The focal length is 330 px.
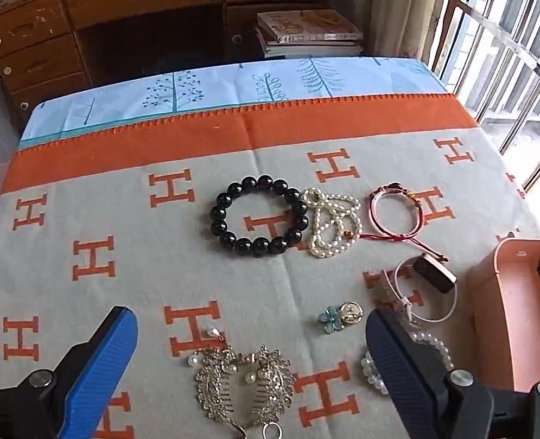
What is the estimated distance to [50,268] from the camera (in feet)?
0.909

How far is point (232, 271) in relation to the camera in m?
0.288

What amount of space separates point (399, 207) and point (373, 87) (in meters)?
0.220

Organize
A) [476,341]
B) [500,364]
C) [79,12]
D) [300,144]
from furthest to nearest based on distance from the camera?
1. [79,12]
2. [300,144]
3. [476,341]
4. [500,364]

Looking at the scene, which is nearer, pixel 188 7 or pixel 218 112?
pixel 218 112

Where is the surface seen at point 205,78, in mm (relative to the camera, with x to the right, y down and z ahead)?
(-92, -205, 449)

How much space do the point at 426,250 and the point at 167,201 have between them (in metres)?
0.264

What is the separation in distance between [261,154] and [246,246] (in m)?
0.121

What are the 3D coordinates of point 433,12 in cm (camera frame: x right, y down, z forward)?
(35.3, -43.5, 54.4)

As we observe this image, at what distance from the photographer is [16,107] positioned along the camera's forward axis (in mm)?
1028

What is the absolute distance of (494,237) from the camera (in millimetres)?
314

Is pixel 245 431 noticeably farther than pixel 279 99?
No

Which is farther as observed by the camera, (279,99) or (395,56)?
(395,56)

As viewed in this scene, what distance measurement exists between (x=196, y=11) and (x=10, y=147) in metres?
0.942

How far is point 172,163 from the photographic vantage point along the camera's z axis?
0.354m

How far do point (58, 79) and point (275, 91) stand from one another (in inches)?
37.79

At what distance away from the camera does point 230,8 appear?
900 mm

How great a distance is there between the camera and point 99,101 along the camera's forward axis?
0.422 meters

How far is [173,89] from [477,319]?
0.466 meters

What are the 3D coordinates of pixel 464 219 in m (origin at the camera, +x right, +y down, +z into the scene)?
(0.217, 0.001, 0.326)

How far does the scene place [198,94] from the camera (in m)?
0.428

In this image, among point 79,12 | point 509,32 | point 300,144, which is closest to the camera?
point 300,144

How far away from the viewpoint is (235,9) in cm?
90.5
